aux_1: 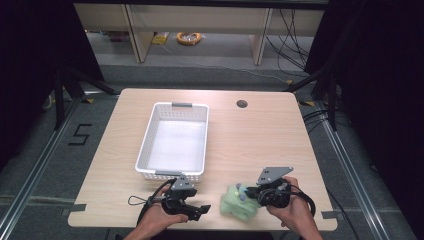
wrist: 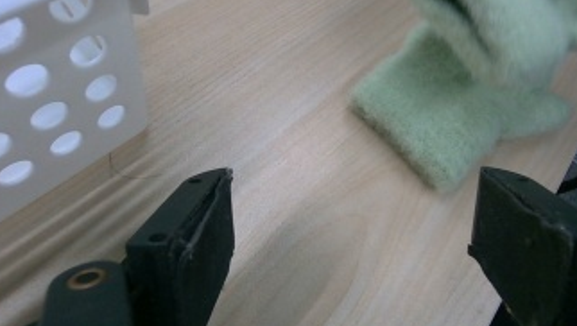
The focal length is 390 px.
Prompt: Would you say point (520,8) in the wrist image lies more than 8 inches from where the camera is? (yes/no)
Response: No.

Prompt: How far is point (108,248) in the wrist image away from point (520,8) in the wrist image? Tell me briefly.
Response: That's roughly 6.2 inches.

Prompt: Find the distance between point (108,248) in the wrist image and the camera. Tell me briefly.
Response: I'd estimate 5.2 inches.

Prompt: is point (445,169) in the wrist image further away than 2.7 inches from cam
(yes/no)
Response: Yes.

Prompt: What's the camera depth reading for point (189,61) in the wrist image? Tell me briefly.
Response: Approximately 6.8 inches.

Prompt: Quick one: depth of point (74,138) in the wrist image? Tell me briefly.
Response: Its depth is about 4.9 inches.

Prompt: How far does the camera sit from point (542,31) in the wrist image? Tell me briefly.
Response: Roughly 4.8 inches.

